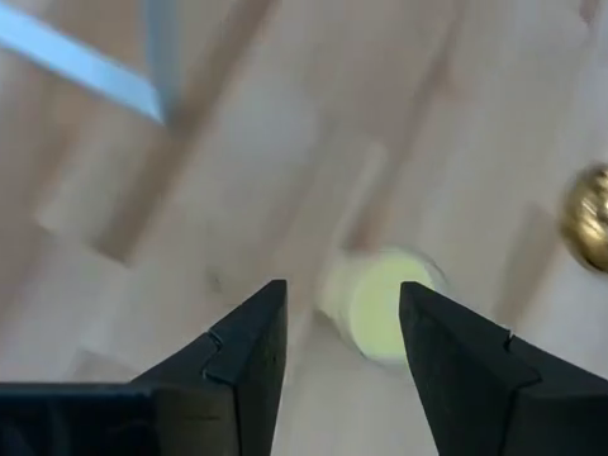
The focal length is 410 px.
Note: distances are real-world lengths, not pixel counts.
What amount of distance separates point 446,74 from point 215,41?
5.08 inches

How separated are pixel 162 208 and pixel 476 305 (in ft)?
0.58

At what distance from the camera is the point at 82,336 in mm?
181

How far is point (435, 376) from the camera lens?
0.269ft

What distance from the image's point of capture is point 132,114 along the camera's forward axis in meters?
0.19

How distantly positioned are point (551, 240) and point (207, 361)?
0.25 metres

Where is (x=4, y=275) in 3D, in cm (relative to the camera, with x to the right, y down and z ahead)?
(-12.9, 2.0, 17.5)

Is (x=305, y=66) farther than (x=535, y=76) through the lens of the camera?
No

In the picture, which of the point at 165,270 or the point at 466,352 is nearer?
the point at 466,352

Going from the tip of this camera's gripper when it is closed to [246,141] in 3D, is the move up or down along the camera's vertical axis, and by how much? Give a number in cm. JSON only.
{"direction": "up", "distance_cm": 6.3}

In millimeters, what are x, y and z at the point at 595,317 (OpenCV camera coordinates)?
(183, 56, 254)

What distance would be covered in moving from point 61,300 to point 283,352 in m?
0.13

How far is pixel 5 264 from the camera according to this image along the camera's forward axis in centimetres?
17.5

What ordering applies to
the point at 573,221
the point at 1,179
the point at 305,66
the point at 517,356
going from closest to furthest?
the point at 517,356, the point at 1,179, the point at 305,66, the point at 573,221

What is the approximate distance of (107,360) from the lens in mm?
183

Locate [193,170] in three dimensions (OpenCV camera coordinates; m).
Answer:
(-0.053, -0.028, 0.197)

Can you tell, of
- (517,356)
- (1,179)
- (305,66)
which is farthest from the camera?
(305,66)

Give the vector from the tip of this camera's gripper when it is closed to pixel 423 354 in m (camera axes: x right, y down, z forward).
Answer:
(0.015, 0.007, -0.022)

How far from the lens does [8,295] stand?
0.17m

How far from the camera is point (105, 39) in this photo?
7.45 inches

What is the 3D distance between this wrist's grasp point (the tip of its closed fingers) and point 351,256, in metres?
0.11

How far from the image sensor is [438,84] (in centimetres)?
23.2

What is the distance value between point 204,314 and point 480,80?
203 mm

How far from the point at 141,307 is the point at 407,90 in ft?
0.58

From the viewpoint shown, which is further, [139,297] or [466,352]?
[139,297]

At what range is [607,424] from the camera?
0.135 feet

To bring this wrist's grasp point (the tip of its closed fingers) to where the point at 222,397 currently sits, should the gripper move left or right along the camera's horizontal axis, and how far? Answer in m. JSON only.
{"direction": "left", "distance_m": 0.021}
